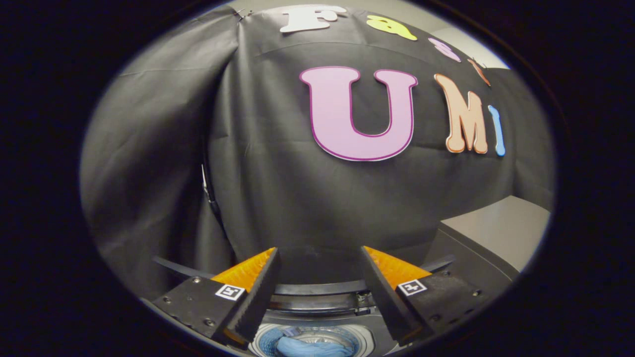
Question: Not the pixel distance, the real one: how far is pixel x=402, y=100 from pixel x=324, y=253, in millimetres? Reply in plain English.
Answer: It comes to 543 mm.

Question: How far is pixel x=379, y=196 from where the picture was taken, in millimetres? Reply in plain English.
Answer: I'd say 410 mm.

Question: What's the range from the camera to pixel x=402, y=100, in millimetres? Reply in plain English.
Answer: 322 mm or so.

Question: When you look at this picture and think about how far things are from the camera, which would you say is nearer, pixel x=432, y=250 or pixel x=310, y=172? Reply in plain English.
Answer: That would be pixel x=432, y=250.

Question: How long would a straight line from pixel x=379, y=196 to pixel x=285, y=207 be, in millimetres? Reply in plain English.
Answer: Estimated: 249 mm.

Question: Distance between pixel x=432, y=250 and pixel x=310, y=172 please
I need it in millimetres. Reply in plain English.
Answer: About 327 mm, straight-line.

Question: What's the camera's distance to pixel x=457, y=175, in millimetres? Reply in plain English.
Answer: I'd say 385 mm.

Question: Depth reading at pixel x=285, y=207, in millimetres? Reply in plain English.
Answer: 415 mm or so.

